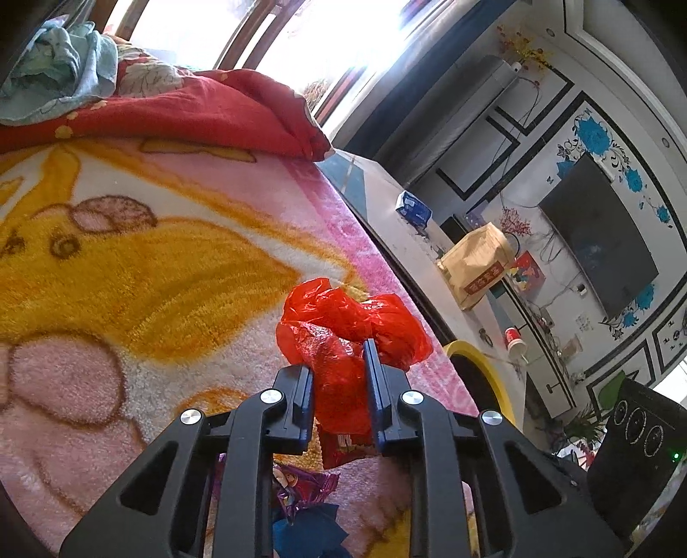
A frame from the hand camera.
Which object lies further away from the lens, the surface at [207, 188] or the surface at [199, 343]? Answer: The surface at [207, 188]
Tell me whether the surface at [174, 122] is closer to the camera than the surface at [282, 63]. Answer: Yep
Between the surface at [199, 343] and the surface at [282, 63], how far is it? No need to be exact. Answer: 264 cm
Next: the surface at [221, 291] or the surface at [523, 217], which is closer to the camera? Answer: The surface at [221, 291]
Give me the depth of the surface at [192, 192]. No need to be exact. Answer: 22 cm
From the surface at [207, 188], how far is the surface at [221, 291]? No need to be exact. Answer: 13 cm
